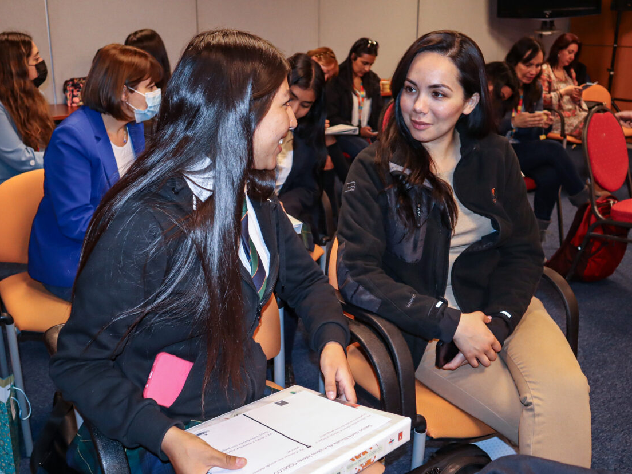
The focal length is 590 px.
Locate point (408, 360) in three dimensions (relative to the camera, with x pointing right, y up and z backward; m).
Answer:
(0.22, -0.29, -1.36)

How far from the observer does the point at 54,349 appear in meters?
1.25

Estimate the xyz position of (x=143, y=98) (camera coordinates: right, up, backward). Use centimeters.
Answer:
(-65, 52, -221)

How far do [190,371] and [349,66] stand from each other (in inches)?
158

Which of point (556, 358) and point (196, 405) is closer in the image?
point (196, 405)

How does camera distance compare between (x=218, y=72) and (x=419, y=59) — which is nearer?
(x=218, y=72)

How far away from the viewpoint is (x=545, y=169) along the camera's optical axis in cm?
396

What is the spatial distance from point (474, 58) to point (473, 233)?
497 mm

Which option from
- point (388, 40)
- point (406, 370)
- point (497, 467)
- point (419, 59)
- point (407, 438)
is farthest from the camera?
point (388, 40)

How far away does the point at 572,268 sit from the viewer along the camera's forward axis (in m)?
3.27

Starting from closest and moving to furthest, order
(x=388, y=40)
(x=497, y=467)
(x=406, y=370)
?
(x=497, y=467), (x=406, y=370), (x=388, y=40)

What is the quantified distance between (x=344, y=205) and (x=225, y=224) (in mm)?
621

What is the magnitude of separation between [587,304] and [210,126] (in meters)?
2.71

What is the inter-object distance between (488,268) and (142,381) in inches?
41.4

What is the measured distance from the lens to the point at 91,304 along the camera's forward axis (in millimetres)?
1001

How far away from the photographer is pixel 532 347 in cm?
153

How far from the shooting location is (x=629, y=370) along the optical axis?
2.49 m

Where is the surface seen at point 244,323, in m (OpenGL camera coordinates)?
(-0.14, -0.17, -1.17)

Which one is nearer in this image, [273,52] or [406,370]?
[273,52]

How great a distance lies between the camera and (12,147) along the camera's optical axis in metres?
2.89

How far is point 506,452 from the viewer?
6.21 ft

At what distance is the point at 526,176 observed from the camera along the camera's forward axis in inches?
161

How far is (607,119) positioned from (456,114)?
1.88m
